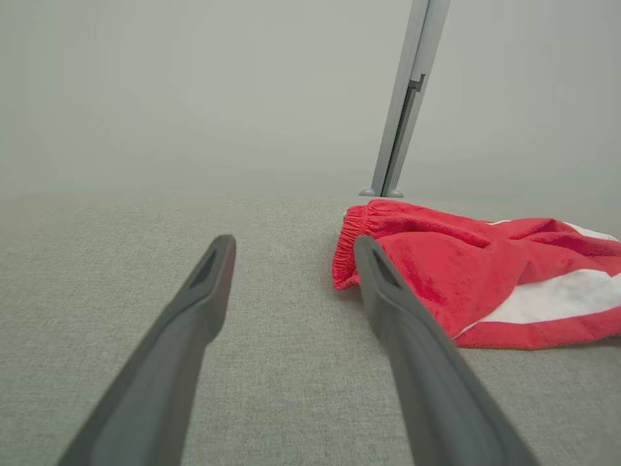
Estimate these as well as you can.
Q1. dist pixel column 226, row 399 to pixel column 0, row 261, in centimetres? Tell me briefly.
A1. Looks like 26.3 cm.

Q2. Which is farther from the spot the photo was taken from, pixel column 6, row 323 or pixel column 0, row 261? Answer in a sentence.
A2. Pixel column 0, row 261, it's more distant.

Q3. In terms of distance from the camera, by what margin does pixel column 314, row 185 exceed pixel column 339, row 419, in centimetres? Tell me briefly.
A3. 56.2 cm farther.

